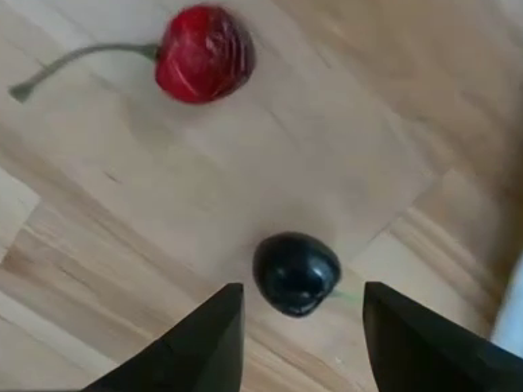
[INFO] object width the dark cherry near (297,266) (centimetres): 2.4
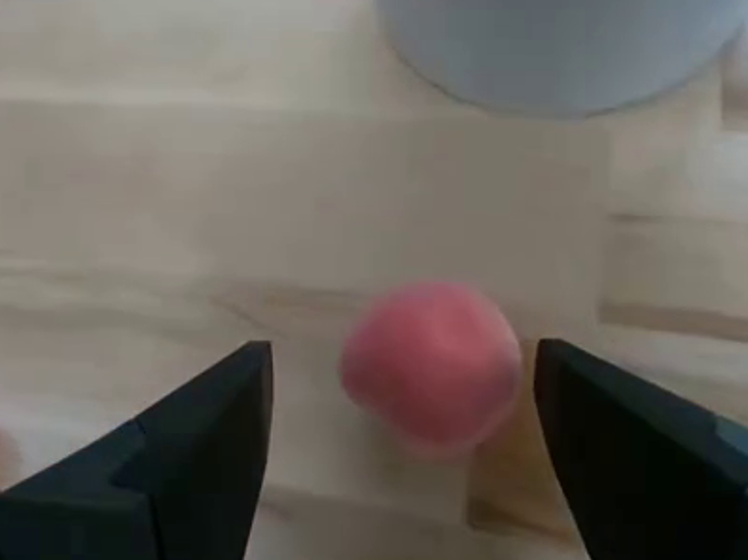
[INFO] object width the round pink ball near (432,366) (centimetres): 2.9
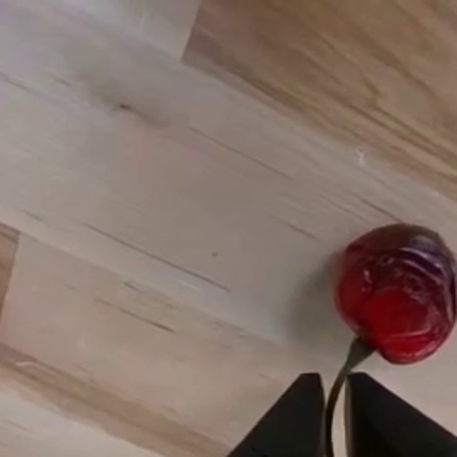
[INFO] object width the dark red wrinkled fruit near (395,292) (centimetres): 2.3
